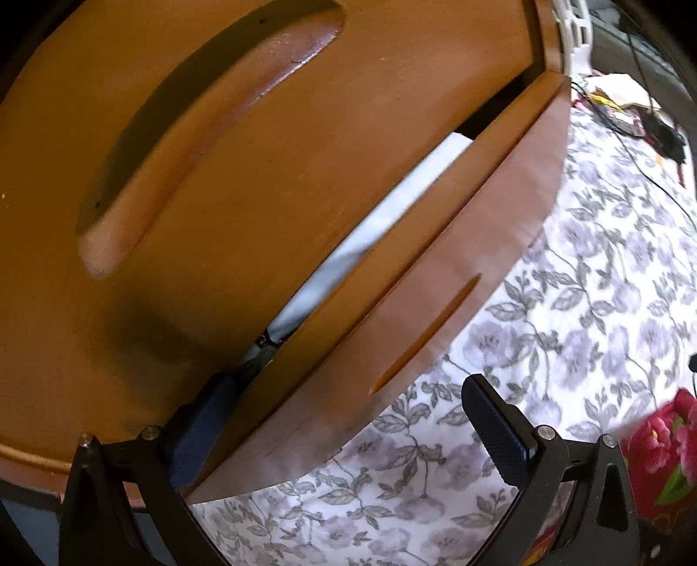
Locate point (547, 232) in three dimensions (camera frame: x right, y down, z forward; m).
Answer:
(0.277, -0.090, 0.285)

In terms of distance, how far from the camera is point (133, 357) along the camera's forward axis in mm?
75

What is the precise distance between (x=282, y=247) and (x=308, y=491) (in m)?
0.37

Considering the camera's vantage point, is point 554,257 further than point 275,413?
Yes

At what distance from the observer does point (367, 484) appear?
29.3 cm

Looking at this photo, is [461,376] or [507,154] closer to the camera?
[507,154]

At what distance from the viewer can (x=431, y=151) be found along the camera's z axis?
0.10 metres

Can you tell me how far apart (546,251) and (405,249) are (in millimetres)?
311

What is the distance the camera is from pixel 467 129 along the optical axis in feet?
0.33

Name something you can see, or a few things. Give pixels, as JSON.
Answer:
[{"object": "floral bedspread", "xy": [588, 314]}]

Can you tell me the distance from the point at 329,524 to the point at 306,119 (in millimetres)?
435

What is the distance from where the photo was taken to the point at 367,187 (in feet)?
0.32

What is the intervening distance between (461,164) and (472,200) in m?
0.02

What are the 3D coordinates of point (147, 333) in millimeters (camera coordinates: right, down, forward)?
(-71, 13, 75)

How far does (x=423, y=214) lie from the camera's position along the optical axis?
0.306 ft

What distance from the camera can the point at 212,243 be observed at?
7.4 centimetres

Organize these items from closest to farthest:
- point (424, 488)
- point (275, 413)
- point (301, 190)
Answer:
point (301, 190)
point (275, 413)
point (424, 488)

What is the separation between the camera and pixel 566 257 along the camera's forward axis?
265 mm
